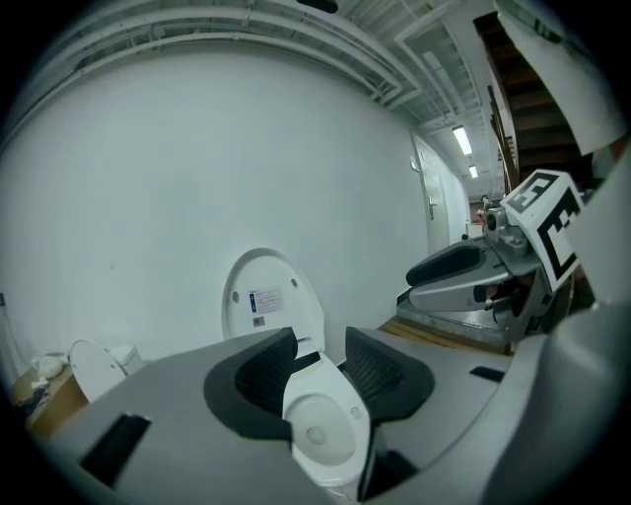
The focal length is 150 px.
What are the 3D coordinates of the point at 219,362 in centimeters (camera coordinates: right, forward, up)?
(-4.8, 5.5, -5.3)

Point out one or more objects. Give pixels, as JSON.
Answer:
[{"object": "bowl", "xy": [320, 435]}]

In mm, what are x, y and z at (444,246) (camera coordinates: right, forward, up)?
(2120, 2070, 143)

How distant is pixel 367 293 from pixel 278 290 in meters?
0.706

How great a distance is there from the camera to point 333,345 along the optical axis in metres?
0.931

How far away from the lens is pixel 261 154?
2.212 feet

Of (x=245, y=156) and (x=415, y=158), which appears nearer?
(x=245, y=156)

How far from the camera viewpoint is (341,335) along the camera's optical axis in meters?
0.964

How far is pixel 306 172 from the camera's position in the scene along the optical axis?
0.804 metres

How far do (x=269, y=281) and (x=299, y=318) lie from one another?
0.220 metres

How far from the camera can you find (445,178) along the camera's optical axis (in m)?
2.250

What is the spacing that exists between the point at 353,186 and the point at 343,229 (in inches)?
13.03

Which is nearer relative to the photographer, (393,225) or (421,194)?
(393,225)

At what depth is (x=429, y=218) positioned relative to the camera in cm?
170.0

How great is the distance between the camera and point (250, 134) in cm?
63.6

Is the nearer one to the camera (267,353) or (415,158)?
(267,353)

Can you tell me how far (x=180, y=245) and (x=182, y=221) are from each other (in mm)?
104

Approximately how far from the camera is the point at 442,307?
0.115 m
